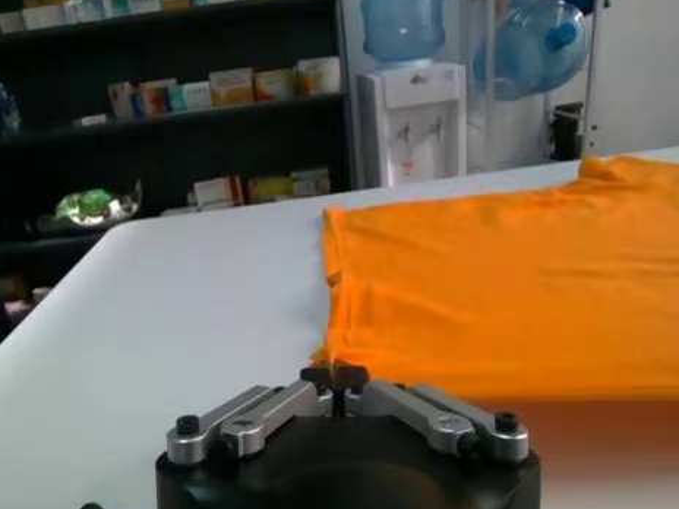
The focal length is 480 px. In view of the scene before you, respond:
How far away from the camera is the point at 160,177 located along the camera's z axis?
190.1 centimetres

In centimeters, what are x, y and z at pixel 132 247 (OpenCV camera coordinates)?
(-25.6, -0.8, 57.7)

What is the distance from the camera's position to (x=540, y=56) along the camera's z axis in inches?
58.98

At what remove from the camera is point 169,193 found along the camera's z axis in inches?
75.92

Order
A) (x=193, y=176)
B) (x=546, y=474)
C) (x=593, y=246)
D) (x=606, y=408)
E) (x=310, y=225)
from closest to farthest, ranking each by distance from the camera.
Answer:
(x=546, y=474), (x=606, y=408), (x=593, y=246), (x=310, y=225), (x=193, y=176)

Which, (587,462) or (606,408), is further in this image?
(606,408)

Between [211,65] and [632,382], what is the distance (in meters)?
1.816

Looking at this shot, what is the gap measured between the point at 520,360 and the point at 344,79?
1.474 metres

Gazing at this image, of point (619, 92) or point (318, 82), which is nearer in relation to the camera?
point (318, 82)

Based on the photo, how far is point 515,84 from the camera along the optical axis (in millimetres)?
1603

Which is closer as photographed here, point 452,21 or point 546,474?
point 546,474

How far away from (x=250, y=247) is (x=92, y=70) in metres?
1.612

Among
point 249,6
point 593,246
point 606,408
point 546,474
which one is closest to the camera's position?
point 546,474

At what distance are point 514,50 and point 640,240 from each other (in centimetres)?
130.2

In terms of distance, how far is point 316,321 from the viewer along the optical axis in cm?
38.1

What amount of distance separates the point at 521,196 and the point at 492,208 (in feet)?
0.148

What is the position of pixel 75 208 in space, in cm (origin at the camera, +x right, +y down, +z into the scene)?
(-96.0, -16.7, 168.0)

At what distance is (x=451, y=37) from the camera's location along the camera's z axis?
5.571 feet

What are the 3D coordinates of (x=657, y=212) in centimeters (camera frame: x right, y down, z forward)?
(31.9, -4.2, 50.1)

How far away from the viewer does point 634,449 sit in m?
0.240

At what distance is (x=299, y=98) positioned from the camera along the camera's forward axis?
160.4 cm

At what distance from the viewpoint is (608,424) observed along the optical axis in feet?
0.840

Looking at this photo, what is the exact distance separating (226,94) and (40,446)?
161.5 cm
